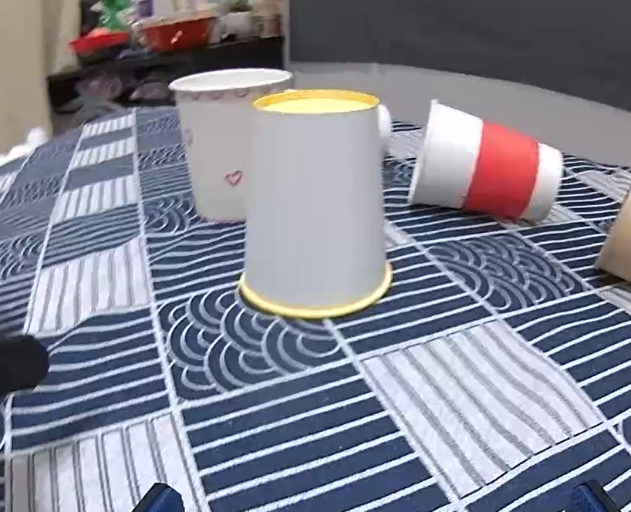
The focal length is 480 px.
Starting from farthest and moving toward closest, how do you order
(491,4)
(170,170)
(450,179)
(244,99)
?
1. (491,4)
2. (170,170)
3. (450,179)
4. (244,99)

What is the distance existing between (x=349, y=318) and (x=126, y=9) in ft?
4.72

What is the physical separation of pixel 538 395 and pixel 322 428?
0.281 feet

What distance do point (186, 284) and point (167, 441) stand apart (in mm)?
102

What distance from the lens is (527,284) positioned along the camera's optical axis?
0.23 m

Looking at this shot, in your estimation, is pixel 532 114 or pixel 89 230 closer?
pixel 89 230

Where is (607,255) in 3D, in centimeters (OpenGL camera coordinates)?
(15.5, 0.7, -22.1)

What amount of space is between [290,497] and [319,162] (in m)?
0.12

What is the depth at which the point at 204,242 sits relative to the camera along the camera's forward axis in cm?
28.0

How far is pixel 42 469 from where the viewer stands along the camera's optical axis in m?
0.14

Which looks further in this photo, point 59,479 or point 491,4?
point 491,4

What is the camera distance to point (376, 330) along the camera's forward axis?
20.2cm

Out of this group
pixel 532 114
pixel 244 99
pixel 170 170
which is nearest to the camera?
pixel 244 99

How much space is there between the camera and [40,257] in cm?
28.3

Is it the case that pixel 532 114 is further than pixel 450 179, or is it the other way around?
pixel 532 114

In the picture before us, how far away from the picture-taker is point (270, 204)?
0.20 meters

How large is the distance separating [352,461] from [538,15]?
39.35 inches

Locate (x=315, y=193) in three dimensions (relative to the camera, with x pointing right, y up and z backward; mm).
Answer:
(0, 25, -191)

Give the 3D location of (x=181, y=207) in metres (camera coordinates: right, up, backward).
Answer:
(-0.093, 0.036, -0.322)

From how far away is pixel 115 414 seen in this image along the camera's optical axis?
16.4cm

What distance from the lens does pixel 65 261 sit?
27.3 centimetres

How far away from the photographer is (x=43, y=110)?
3.762ft

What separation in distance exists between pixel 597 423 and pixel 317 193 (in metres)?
0.14
